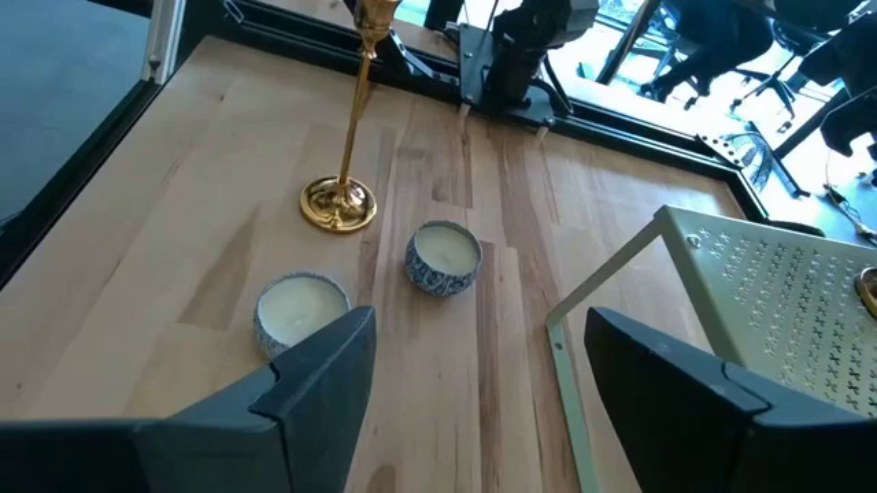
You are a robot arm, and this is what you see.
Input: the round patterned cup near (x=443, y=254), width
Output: around 62 mm
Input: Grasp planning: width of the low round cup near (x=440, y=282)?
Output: around 57 mm
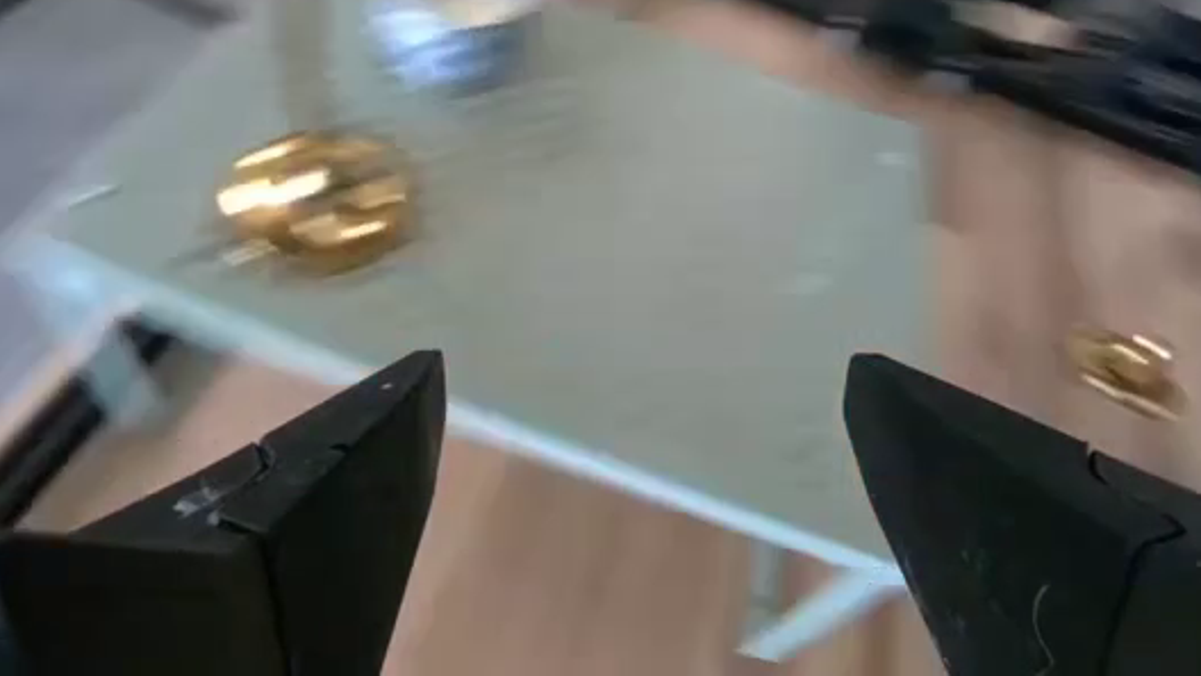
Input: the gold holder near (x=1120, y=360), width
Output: around 84 mm
